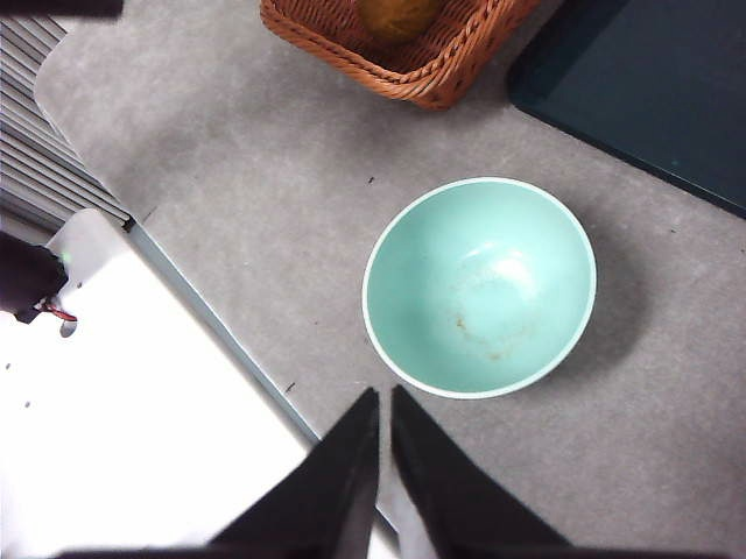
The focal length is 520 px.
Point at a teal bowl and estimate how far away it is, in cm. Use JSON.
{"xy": [480, 280], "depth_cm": 32.4}
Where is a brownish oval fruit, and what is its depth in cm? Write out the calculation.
Pixel: (394, 22)
Edges: (361, 22), (433, 22)
Size in the image = 433 − 361 = 72 px
True size ≈ 5.3 cm
Depth = focal length × true size / size in the image = 520 × 5.3 / 72 = 38.3 cm
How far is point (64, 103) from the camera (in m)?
0.58
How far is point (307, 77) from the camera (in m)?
0.45
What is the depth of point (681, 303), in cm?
27.9
